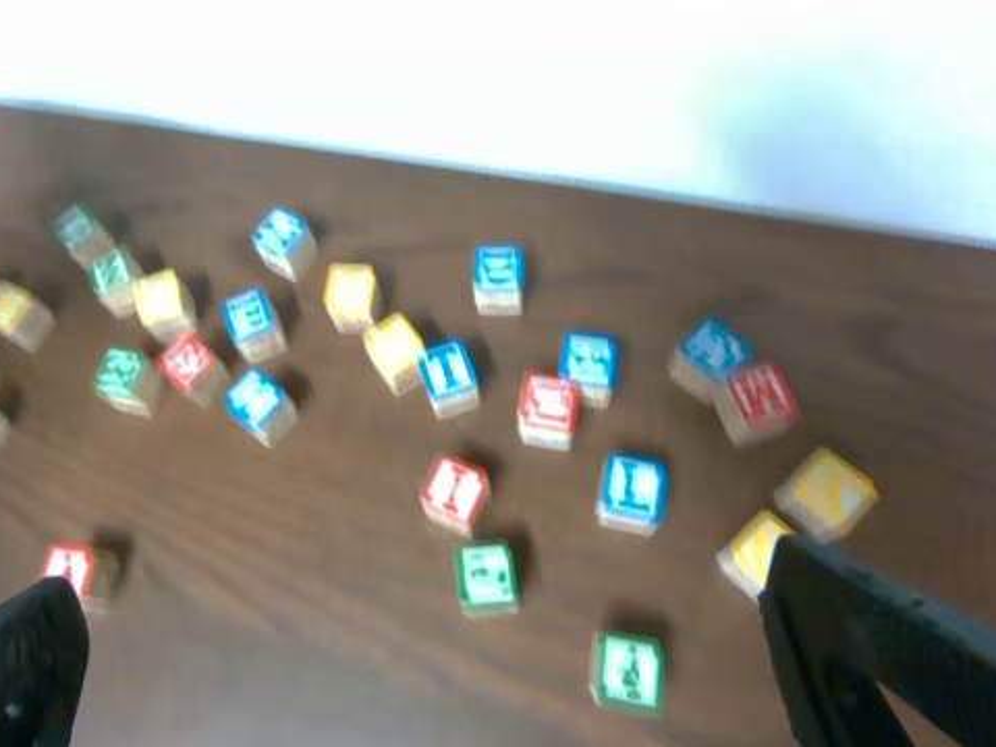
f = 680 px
How far ahead of the fingertips is the block at (826, 496), measured along the gripper's pointing direction?
Options: 0.154m | 0.110m | 0.217m | 0.078m
0.217m
For alignment with the block at (826, 496), what lateral step should the arm take?
Options: right 0.218m | left 0.218m
right 0.218m
